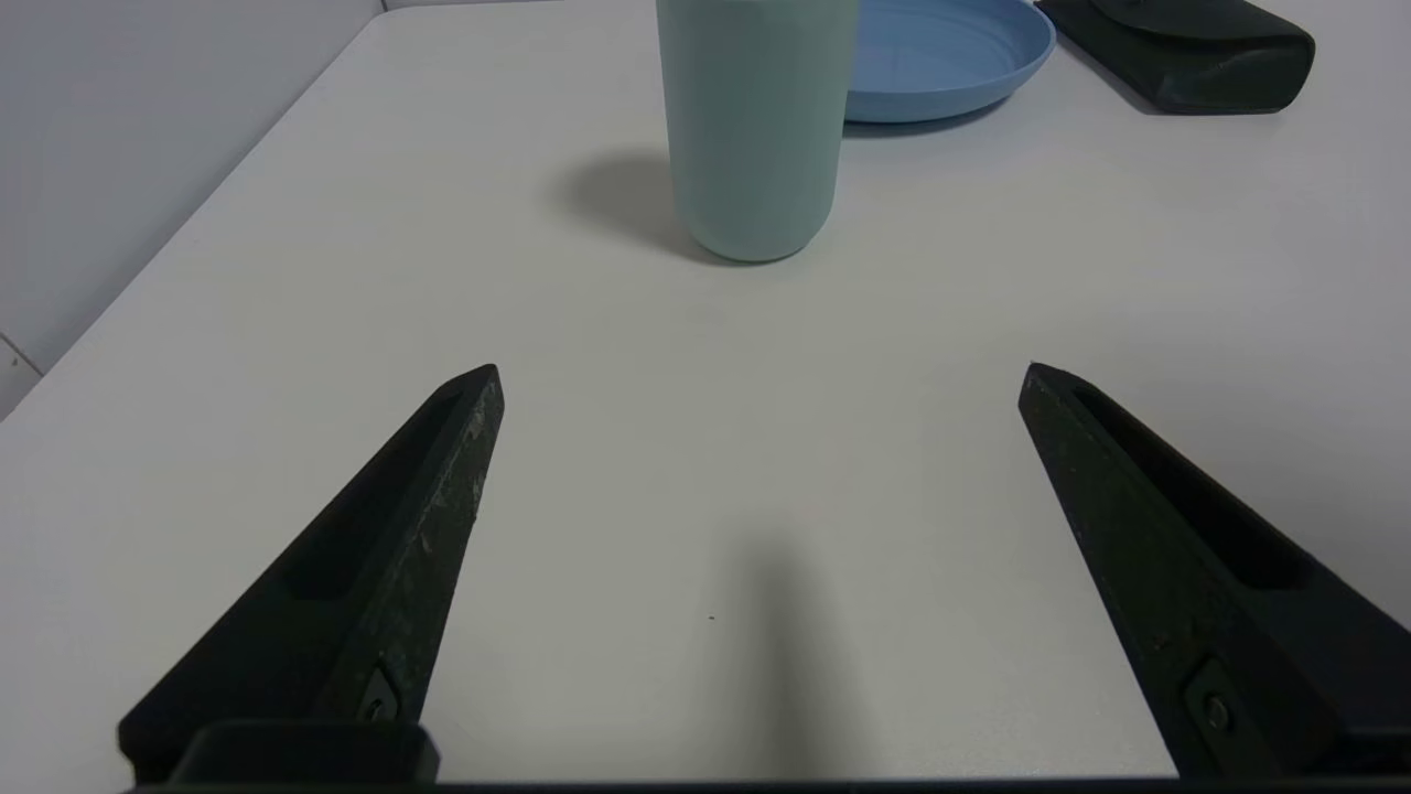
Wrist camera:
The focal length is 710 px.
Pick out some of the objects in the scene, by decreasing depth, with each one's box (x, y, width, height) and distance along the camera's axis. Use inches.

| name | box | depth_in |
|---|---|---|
| blue plate | [847, 0, 209, 122] | 16.8 |
| light green cup | [657, 0, 202, 261] | 9.3 |

